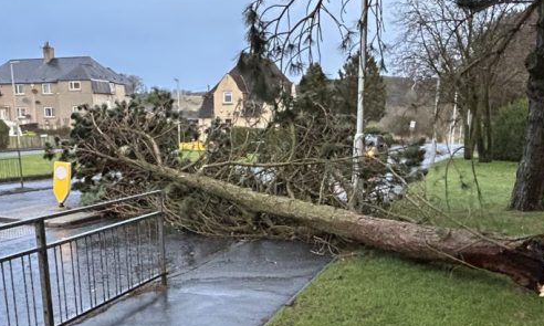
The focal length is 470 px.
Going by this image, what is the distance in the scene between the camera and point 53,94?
5545 centimetres

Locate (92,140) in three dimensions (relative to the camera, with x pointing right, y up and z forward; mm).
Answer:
(-3702, 451, 9175)

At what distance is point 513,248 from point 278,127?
445cm

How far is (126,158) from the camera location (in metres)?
8.63

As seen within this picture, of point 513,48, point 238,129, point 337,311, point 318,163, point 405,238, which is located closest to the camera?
point 337,311

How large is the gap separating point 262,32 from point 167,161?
4.41 meters

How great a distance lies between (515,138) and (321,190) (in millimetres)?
20032

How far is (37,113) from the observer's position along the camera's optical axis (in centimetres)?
5582

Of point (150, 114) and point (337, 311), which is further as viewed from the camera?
point (150, 114)

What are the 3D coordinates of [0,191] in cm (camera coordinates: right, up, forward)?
(-817, -87, 1317)

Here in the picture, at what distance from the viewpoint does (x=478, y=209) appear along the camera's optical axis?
31.6 ft

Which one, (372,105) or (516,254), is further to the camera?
(372,105)

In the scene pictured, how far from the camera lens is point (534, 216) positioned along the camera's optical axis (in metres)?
8.83

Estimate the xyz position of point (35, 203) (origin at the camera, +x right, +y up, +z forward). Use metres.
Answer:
(-5.87, -1.02, 11.00)

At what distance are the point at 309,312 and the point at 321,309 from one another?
118 millimetres

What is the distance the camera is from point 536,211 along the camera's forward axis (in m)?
9.24

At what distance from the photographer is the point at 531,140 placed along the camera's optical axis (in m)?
9.05

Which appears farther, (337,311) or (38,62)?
(38,62)

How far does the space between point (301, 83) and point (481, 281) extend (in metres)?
3.07

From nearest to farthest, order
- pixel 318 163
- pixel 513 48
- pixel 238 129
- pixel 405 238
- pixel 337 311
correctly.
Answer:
1. pixel 337 311
2. pixel 405 238
3. pixel 318 163
4. pixel 238 129
5. pixel 513 48

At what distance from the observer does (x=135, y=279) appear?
5668mm

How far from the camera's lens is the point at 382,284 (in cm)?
525

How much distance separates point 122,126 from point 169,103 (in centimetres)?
114
